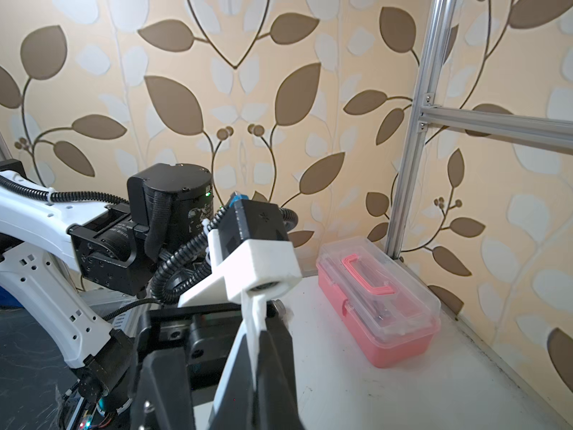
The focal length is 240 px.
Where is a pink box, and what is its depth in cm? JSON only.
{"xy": [380, 297], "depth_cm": 49.9}
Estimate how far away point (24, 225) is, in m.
0.254
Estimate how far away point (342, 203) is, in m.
0.723
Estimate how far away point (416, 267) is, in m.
0.704
